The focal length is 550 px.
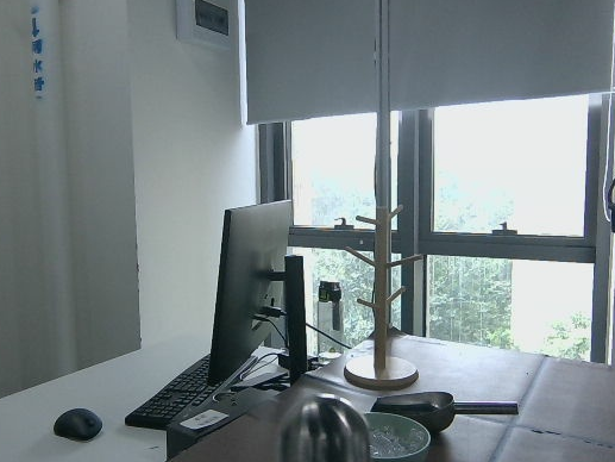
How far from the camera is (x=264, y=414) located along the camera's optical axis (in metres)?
0.945

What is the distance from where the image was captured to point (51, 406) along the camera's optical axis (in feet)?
3.944

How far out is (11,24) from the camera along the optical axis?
2.453 metres

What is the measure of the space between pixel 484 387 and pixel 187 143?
6.288 ft

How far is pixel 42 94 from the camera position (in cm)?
236.4

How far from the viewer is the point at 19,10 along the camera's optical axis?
243.7 centimetres

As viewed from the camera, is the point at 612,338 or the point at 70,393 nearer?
the point at 70,393

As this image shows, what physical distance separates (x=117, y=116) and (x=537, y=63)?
1771 mm

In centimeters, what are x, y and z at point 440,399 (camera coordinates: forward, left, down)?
(89.0, -21.3, 26.9)

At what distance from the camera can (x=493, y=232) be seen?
9.072ft

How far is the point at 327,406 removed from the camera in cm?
15.7

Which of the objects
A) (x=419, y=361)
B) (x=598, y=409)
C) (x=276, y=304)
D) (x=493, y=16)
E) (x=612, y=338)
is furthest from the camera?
(x=493, y=16)

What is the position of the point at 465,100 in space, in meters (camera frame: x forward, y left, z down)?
(2.498, -0.703, -0.579)

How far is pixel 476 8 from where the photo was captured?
2.435m

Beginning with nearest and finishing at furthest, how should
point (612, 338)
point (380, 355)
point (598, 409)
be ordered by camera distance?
point (598, 409)
point (380, 355)
point (612, 338)

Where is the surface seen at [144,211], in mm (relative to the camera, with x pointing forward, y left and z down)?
(2365, 703, -85)

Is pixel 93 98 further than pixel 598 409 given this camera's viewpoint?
Yes

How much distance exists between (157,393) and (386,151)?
0.804m

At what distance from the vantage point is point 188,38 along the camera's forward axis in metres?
2.565

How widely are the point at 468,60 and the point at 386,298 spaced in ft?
5.523

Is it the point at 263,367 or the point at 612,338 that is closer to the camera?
the point at 263,367

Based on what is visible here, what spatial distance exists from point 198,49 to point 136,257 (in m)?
1.058

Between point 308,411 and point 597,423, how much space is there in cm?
92.8
